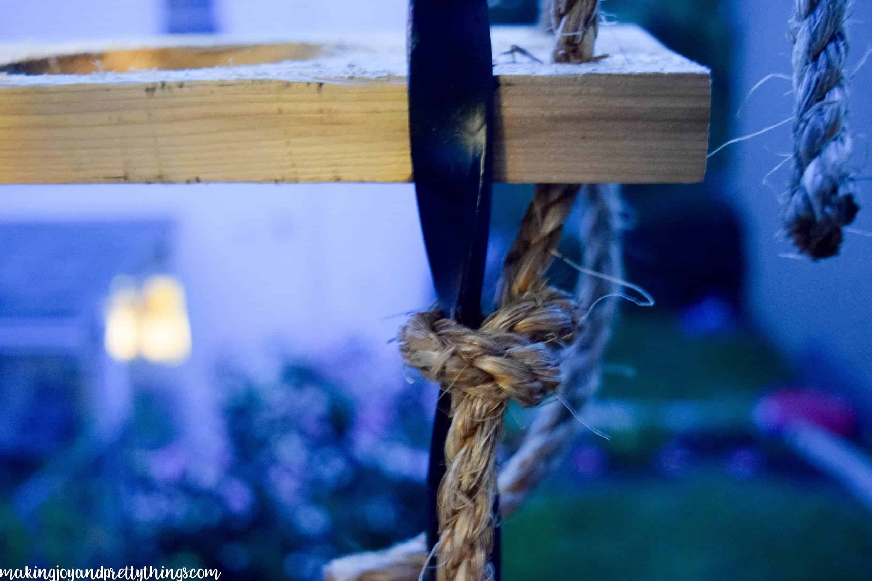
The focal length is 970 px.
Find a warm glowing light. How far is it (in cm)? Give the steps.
Pixel: (149, 322)
Endpoints: (106, 345), (186, 304)
Size in the image = sqrt((186 - 106)^2 + (345 - 304)^2) = 90 px
Actual size ≈ 27.0 cm
Distance = focal length * actual size / size in the image = 970 * 27.0 / 90 = 291.0 cm
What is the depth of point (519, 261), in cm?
84.3
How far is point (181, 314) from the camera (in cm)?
293.7
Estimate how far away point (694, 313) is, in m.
3.496
